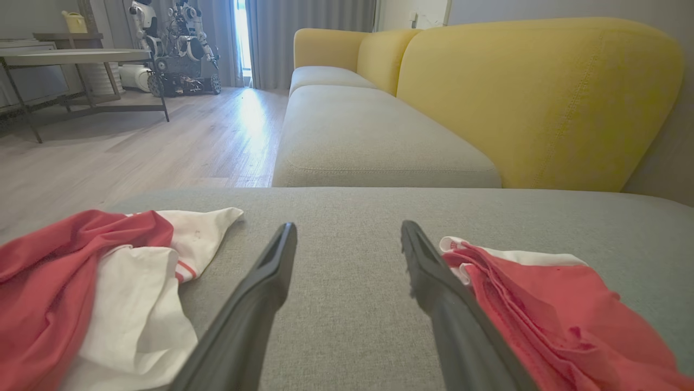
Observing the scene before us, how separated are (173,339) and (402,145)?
0.605m

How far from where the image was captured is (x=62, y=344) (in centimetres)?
14.9

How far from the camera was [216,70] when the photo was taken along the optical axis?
2.885 meters

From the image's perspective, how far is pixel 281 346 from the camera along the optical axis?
191 mm

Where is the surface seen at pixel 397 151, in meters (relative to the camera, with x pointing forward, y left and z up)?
(0.638, -0.121, 0.135)

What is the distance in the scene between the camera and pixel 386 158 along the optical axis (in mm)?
615

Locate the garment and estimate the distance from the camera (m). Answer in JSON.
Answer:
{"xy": [564, 309], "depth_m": 0.181}

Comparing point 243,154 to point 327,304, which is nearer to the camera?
point 327,304

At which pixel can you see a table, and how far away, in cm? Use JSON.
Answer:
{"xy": [71, 60], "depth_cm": 137.1}

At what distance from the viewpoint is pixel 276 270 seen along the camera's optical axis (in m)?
0.079

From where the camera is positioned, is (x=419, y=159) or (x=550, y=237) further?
(x=419, y=159)

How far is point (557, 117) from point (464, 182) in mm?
236

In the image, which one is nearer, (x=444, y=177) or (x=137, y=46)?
(x=444, y=177)

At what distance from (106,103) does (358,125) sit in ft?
8.809

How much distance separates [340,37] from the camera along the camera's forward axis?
249.1 cm

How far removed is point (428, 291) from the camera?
8.0cm

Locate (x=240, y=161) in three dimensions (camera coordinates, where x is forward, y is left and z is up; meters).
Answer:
(1.405, 0.569, 0.244)

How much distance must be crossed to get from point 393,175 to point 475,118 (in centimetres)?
42.0

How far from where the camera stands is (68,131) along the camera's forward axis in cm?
161.0
